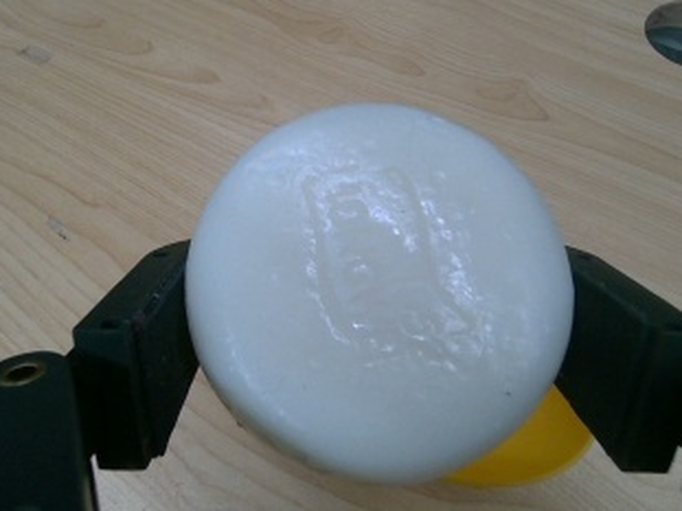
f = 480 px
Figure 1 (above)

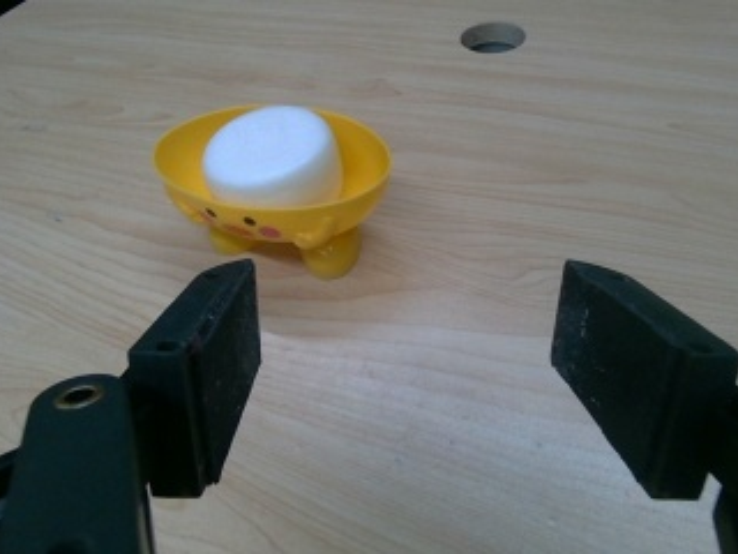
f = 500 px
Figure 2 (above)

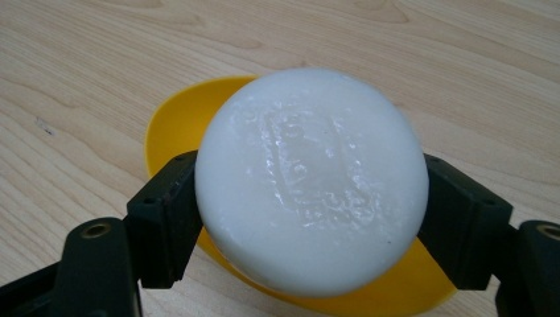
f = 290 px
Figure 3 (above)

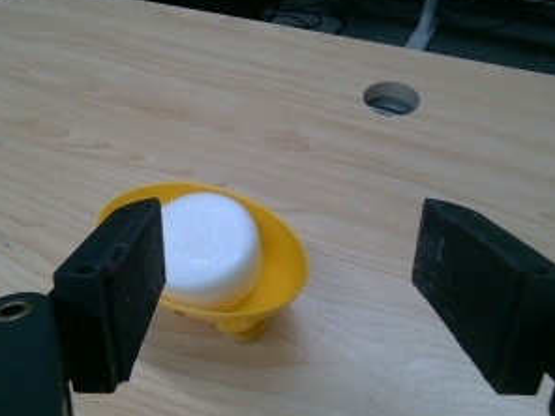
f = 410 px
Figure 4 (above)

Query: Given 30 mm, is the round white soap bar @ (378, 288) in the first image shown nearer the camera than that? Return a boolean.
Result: false
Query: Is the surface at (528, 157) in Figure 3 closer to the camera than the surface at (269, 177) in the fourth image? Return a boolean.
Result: true
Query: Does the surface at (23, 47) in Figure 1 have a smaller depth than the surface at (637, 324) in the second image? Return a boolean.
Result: false
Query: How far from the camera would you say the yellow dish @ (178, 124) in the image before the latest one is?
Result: about 121 mm
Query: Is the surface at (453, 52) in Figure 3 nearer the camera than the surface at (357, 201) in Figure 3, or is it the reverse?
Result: the surface at (357, 201) in Figure 3
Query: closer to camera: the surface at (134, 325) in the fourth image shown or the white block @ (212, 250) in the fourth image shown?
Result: the surface at (134, 325) in the fourth image shown
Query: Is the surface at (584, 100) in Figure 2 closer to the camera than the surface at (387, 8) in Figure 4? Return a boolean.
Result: true
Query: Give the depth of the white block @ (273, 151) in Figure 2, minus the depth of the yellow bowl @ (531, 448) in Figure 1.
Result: 96 mm
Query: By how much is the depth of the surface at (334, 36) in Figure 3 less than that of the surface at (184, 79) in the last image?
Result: 217 mm
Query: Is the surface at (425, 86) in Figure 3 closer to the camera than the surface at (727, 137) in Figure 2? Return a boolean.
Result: true
